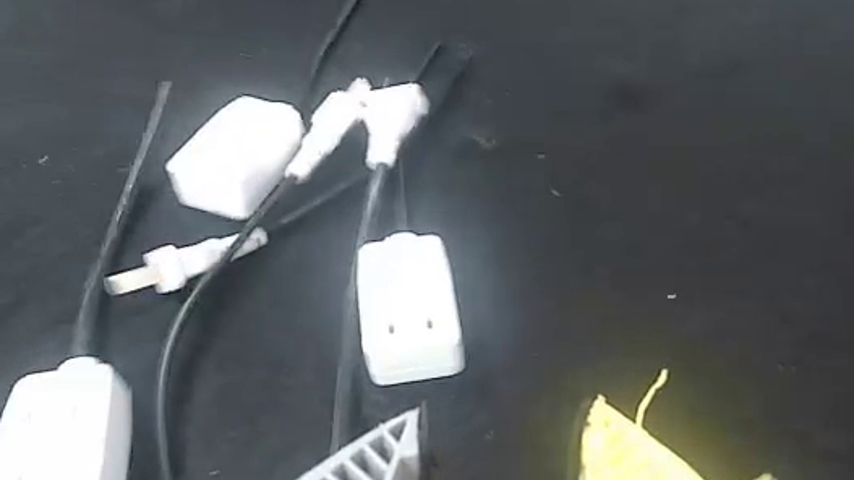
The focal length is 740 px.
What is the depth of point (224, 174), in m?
0.27
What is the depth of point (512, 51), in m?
0.36
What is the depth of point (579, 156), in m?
0.32
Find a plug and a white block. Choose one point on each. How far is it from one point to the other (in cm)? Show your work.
Plug: at (67, 420), depth ~ 22.2 cm
White block: at (224, 169), depth ~ 26.8 cm
Difference in the image plane ~ 8.9 cm
Depth difference = 26.8 - 22.2 = 4.6 cm
Total distance = sqrt(difference in the image plane**2 + depth difference**2) = sqrt(8.9**2 + 4.6**2) = 10.0 cm
